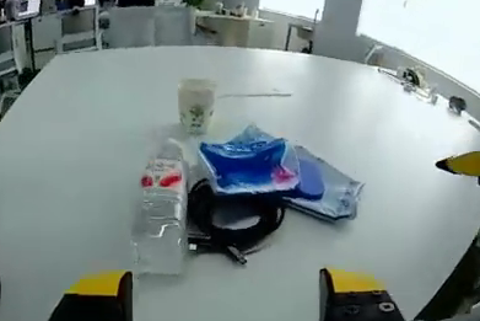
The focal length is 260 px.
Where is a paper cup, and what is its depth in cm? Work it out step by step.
Pixel: (194, 106)
Edges: (178, 107), (212, 107)
Size in the image = 212 - 178 = 34 px
Real size ≈ 5.7 cm
Distance = focal length * real size / size in the image = 260 * 5.7 / 34 = 43.6 cm
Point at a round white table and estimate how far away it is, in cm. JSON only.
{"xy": [70, 124], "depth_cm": 42.8}
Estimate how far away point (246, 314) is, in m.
0.204
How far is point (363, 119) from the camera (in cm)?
62.2
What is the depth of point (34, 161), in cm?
32.8
